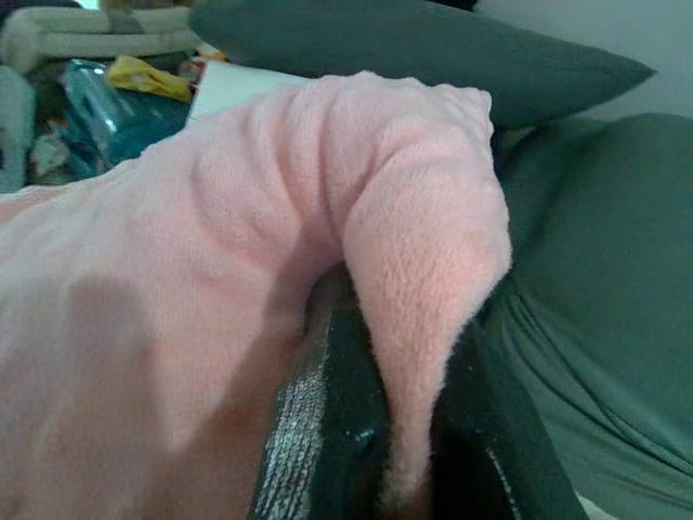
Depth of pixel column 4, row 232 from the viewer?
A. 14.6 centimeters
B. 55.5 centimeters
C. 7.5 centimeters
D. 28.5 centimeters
A.

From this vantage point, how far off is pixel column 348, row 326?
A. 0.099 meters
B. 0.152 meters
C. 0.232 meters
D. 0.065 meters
D.

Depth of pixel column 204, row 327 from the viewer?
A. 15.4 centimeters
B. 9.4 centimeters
B.

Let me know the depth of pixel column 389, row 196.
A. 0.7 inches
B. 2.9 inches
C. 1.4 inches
B.

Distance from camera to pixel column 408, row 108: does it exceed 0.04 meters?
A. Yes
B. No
A.

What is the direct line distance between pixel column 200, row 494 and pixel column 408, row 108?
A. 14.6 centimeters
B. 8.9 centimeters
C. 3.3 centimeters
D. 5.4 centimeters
B.

